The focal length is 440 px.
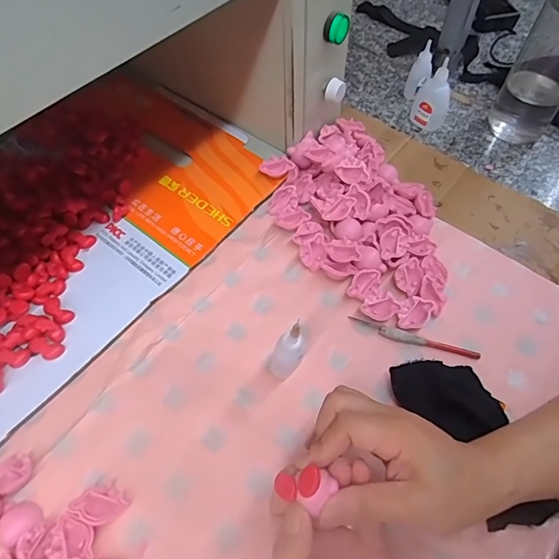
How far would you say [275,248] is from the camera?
45.4 centimetres

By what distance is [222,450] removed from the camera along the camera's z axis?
1.172 feet

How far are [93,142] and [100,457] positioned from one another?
1.076ft

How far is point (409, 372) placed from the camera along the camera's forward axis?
0.37 metres

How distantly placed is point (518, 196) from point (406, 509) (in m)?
0.38

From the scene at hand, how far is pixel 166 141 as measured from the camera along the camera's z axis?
0.52 m

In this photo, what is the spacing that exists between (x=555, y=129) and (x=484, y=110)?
0.09 m

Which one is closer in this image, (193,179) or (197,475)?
(197,475)

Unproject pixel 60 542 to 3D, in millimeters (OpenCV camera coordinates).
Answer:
(-150, 181, 322)

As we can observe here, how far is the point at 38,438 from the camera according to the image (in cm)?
36.5

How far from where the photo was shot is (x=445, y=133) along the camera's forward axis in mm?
548

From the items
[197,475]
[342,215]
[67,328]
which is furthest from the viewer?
[342,215]

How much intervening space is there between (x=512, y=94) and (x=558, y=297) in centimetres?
25.7

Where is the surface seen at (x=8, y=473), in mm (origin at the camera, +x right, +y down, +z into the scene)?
(-201, 143, 347)

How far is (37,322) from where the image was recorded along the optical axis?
387mm

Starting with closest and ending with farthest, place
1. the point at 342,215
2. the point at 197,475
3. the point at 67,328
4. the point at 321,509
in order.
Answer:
1. the point at 321,509
2. the point at 197,475
3. the point at 67,328
4. the point at 342,215

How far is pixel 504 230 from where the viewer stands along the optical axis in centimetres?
46.0

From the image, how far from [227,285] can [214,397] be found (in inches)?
4.30

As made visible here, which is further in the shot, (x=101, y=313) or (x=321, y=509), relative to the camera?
(x=101, y=313)

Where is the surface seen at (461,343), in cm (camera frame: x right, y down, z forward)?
(16.6, 5.8, 39.7)

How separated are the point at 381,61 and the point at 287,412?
51.8 cm

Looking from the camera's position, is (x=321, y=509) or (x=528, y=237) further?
(x=528, y=237)

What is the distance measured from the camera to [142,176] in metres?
0.49
